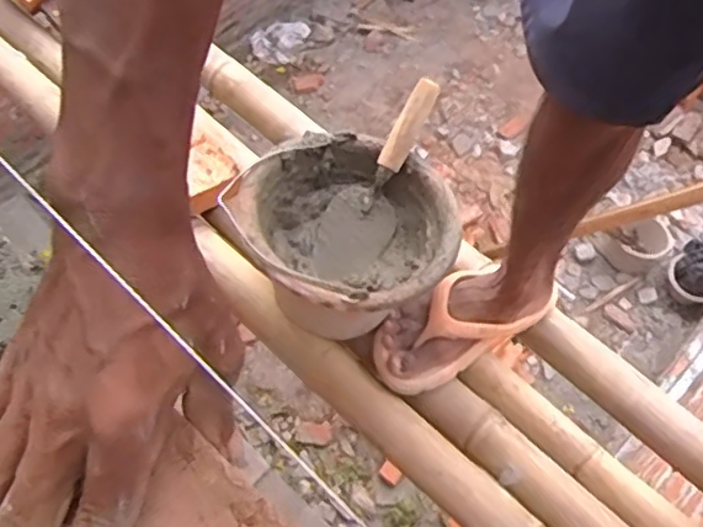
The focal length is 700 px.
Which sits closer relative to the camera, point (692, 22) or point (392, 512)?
point (692, 22)

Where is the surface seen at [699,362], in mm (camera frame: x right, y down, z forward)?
(1059, 301, 2121)

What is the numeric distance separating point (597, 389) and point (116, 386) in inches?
28.71

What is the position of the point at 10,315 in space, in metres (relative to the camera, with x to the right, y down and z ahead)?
(-0.181, 0.028, 0.372)

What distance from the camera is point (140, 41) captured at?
0.26m

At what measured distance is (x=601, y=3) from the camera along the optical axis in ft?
1.54

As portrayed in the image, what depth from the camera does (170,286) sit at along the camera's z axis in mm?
284

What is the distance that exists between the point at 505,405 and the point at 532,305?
0.415 feet

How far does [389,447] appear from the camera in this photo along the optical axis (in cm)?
81.7

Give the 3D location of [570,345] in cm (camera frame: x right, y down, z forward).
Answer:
(27.7, 10.4, 88.3)

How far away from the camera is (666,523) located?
798 mm

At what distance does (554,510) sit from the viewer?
832mm

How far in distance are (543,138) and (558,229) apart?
0.436ft

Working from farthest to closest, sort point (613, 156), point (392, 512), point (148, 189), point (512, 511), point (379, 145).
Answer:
point (392, 512) → point (379, 145) → point (512, 511) → point (613, 156) → point (148, 189)

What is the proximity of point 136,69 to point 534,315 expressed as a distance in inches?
27.97

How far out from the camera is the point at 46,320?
285 mm

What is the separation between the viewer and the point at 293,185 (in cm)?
86.6

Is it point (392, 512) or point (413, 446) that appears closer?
point (413, 446)

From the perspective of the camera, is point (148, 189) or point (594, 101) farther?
point (594, 101)

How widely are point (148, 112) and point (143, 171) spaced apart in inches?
0.90

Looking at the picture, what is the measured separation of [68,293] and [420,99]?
0.62 m

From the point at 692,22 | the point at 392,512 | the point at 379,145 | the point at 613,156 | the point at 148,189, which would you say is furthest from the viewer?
the point at 392,512

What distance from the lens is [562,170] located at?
0.62 m
